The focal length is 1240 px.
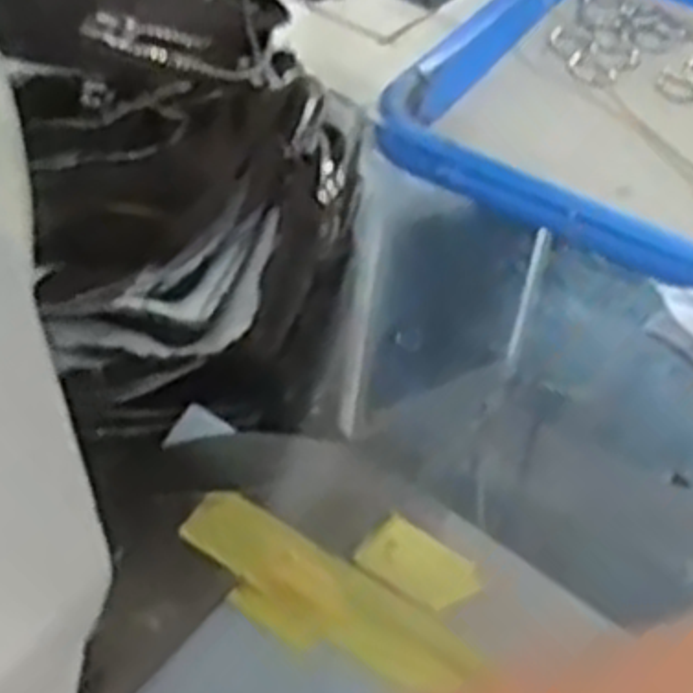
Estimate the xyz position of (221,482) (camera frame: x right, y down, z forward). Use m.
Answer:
(-0.043, 0.047, 0.435)

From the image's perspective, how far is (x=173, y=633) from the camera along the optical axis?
39.3cm

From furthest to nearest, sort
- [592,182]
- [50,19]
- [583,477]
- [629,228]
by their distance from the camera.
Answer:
[592,182] → [629,228] → [583,477] → [50,19]

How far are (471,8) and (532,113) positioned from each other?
0.308 feet

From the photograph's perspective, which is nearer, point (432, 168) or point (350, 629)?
point (350, 629)

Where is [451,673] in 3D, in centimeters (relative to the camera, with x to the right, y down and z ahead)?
(3.3, 10.1, 38.8)

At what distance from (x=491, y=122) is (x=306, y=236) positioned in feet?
0.777

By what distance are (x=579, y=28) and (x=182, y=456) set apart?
408mm

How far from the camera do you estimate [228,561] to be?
1.352ft

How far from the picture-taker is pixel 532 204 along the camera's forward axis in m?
0.572

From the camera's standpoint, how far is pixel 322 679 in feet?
1.261

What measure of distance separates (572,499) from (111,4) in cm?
24.3

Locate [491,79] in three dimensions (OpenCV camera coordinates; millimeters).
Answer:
(81, -149, 682)

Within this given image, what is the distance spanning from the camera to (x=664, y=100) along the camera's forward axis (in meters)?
0.684

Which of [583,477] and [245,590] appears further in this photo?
[583,477]

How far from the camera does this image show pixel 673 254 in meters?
0.546

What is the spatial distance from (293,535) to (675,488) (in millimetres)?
147

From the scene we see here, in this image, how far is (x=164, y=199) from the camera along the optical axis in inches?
15.51

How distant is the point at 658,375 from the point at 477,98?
0.772ft

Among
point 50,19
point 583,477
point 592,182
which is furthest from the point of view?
point 592,182

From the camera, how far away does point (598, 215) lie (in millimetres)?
559

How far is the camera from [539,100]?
0.680 metres
